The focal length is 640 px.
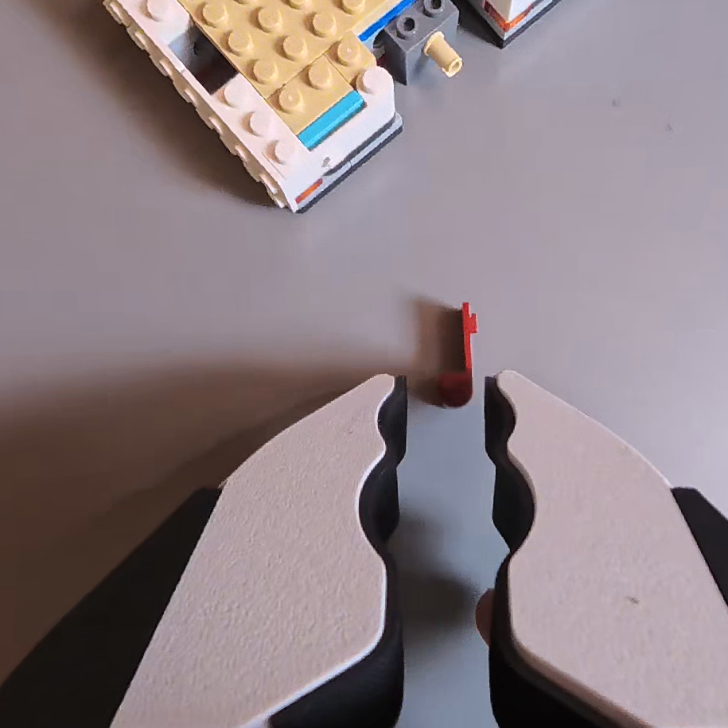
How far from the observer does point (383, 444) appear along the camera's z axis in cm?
10.3

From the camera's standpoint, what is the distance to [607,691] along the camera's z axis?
0.199ft

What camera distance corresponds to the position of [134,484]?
0.157 metres

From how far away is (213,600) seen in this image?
0.255 ft

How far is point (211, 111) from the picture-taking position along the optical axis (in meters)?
0.151

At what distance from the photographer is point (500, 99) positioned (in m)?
0.162
